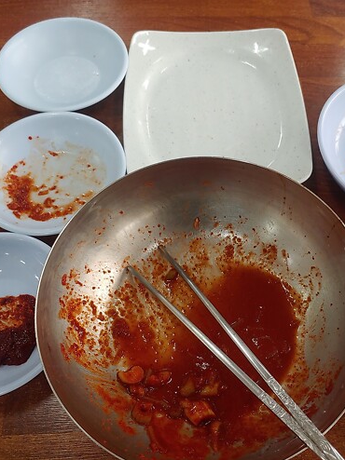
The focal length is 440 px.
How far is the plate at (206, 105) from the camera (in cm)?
42.8
